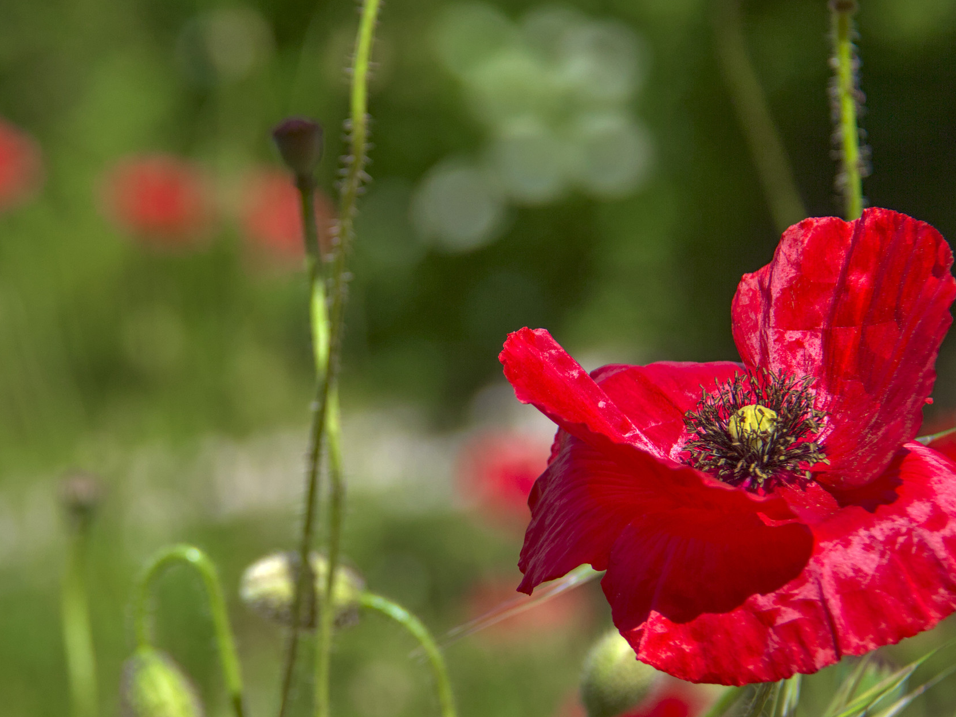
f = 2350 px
gripper opening for the poppy flower center	0.020 metres.
the red poppy petal at (853, 328) width	0.037 metres.
the green seed pod at (161, 712) distance from viewpoint	0.372 metres.
the green flower stem at (323, 390) camera depth	0.341 metres.
